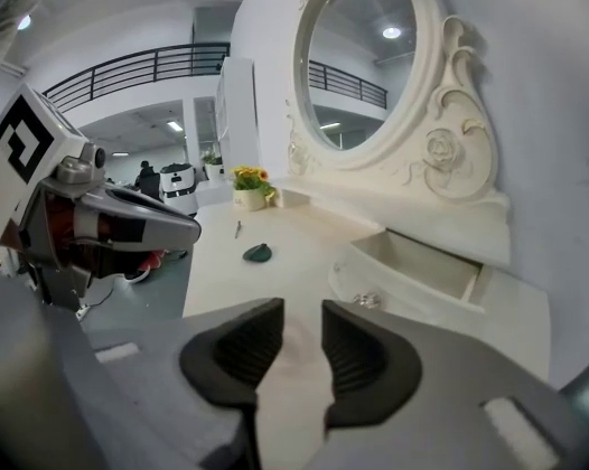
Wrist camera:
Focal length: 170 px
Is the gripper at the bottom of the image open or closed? The gripper is open, with a gap between its two black fingertips.
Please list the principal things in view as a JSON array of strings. ["dressing table", "oval mirror", "open drawer", "potted yellow flowers", "dark green object", "thin dark object", "gripper fingers", "robot arm with black-and-white marker", "balcony railing", "ceiling lights"]
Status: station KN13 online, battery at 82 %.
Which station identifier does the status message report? Station KN13.
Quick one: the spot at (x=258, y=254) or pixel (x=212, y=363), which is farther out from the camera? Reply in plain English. I think the spot at (x=258, y=254).
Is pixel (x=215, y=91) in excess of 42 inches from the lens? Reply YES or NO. YES
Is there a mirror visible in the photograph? Yes, a mirror is visible in the photograph.
